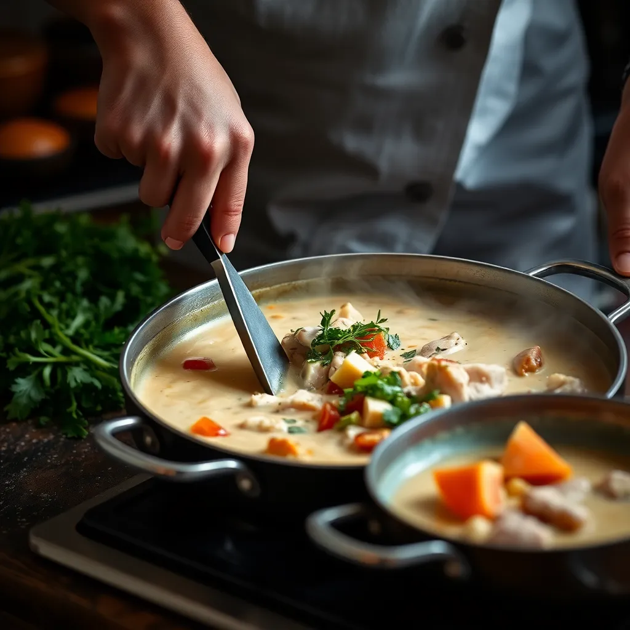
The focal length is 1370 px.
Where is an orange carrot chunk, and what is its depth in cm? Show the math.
Pixel: (533, 458)
Endpoints: (507, 440), (563, 480)
Size in pixels = sqrt((563 - 507)^2 + (480 - 440)^2) = 69 px
Real size ≈ 3.4 cm
Depth = focal length * real size / size in pixels = 1370 * 3.4 / 69 = 67.5 cm
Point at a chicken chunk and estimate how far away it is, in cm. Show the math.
Pixel: (465, 379)
Endpoints: (424, 376), (506, 383)
Size in pixels = sqrt((506 - 424)^2 + (383 - 376)^2) = 82 px
Real size ≈ 4.8 cm
Depth = focal length * real size / size in pixels = 1370 * 4.8 / 82 = 80.2 cm
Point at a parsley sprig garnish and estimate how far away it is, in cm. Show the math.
Pixel: (347, 338)
Endpoints: (311, 344), (397, 334)
Size in pixels = sqrt((397 - 311)^2 + (344 - 334)^2) = 87 px
Real size ≈ 5.7 cm
Depth = focal length * real size / size in pixels = 1370 * 5.7 / 87 = 89.8 cm
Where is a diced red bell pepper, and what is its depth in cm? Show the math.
Pixel: (208, 428)
Endpoints: (192, 425), (229, 434)
Size in pixels = sqrt((229 - 192)^2 + (434 - 425)^2) = 38 px
Real size ≈ 2.2 cm
Depth = focal length * real size / size in pixels = 1370 * 2.2 / 38 = 79.3 cm
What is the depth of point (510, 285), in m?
0.95
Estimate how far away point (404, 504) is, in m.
0.68
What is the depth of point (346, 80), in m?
1.17
